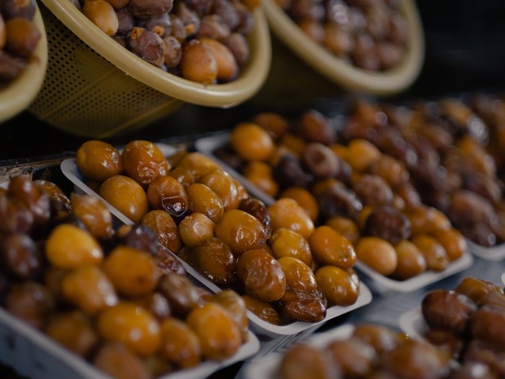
The 3D distance between the tray of yellow dates at x=228, y=233 and the white plastic tray at x=255, y=321 comes to 2.1 in.
The camera sees the white plastic tray at x=255, y=321 at a depth of 16.8 in.
